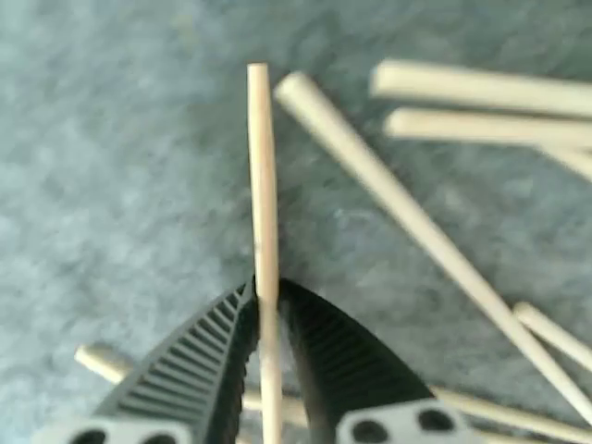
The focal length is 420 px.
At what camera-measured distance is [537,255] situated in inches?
4.77

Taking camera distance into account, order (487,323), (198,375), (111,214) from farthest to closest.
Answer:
(487,323) > (111,214) > (198,375)

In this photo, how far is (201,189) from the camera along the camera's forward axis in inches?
4.23

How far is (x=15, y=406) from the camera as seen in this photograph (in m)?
0.16

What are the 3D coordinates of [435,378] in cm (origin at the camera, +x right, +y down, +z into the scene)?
(5.1, 5.6, 15.1)

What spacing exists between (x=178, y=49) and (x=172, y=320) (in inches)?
3.23

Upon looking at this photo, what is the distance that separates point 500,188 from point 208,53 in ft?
0.26

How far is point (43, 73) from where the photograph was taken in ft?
0.30

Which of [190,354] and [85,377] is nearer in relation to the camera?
[190,354]

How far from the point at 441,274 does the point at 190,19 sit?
0.312ft

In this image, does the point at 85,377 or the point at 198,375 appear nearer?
the point at 198,375

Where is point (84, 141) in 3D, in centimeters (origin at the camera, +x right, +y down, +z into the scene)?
(-5.0, -2.0, 10.0)

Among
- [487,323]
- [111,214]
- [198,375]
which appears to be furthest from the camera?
[487,323]

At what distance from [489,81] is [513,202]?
1.37 inches

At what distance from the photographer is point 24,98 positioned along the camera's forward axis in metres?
0.09

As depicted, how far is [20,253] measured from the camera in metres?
0.12

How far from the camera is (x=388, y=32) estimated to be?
88 millimetres

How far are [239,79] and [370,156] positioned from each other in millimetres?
36

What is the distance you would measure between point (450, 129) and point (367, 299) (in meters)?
0.06

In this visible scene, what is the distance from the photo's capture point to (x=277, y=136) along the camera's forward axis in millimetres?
100

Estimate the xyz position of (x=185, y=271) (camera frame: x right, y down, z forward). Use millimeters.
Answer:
(-32, 14, 122)

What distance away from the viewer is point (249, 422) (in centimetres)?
16.2

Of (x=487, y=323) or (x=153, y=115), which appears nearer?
(x=153, y=115)
